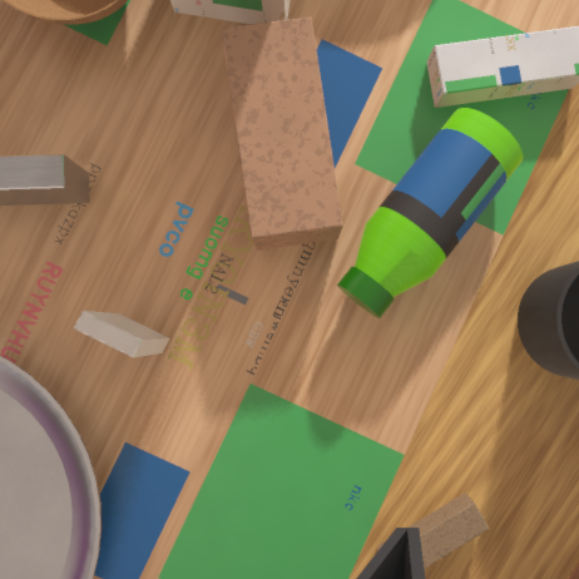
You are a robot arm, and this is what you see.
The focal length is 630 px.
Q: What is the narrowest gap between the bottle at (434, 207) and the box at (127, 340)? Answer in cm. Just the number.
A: 9.9
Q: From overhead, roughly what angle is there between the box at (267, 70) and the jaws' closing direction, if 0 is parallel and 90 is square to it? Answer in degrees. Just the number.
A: 81
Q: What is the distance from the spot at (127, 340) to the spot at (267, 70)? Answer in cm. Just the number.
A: 15.3
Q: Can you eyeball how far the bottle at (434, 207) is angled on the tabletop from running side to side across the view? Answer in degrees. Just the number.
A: 51
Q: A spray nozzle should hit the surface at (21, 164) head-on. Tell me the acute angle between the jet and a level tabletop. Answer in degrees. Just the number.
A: 90
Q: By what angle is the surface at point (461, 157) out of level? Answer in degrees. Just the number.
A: 13
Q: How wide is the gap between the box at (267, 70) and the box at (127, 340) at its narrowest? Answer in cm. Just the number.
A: 7.1
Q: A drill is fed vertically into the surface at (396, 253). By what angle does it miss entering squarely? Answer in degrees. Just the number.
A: 24
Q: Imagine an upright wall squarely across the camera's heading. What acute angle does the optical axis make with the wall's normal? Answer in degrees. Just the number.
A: 86
